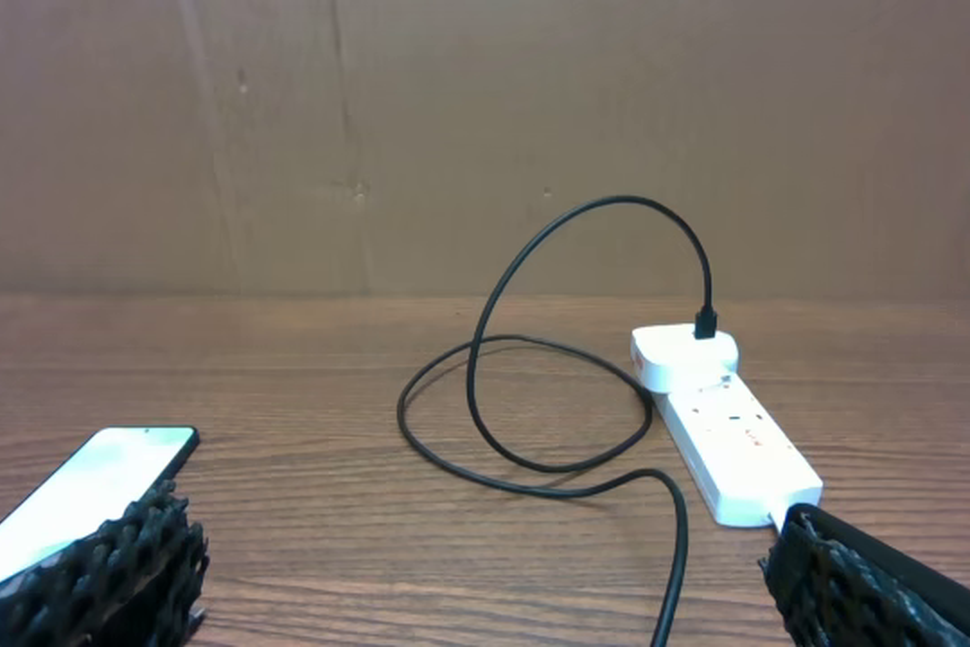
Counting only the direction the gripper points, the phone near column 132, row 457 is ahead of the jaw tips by 239 millimeters.
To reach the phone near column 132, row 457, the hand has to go left.
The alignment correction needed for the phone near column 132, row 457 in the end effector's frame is 244 millimeters left and 172 millimeters down.
